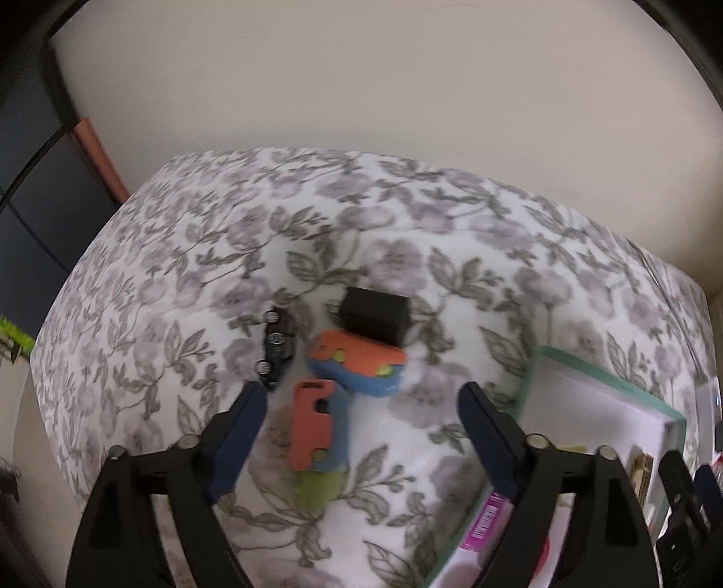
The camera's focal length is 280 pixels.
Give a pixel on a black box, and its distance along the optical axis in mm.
(373, 314), 203 millimeters
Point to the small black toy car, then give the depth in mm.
(276, 346), 211 millimeters
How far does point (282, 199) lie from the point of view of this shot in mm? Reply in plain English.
Along the camera's viewing axis, point (282, 199) is 352 millimeters out.
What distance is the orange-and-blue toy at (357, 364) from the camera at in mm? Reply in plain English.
The camera sees the orange-and-blue toy at (357, 364) at a depth of 206 millimeters.
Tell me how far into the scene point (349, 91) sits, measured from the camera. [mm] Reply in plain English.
Point (349, 91) sits 320 millimeters from the camera.
